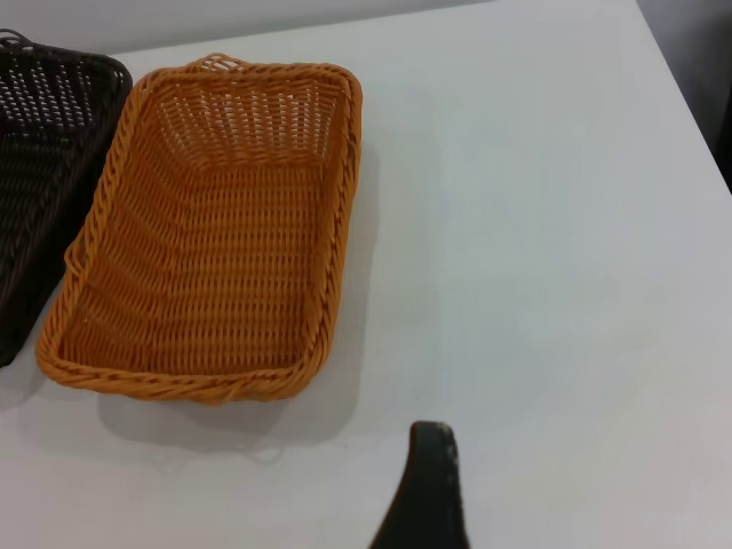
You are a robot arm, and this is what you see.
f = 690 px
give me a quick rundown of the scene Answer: An empty orange-brown woven basket sits on the left of a white table, with a black basket partly in view beside it. The rest of the tabletop is clear. A dark blurry shape, likely part of the gripper, pokes in at the bottom edge.
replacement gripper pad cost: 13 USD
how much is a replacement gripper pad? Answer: 13 USD
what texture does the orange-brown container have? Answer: woven, wicker-style
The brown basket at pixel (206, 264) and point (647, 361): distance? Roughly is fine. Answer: ~0.35 m.
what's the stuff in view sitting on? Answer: a plain white tabletop
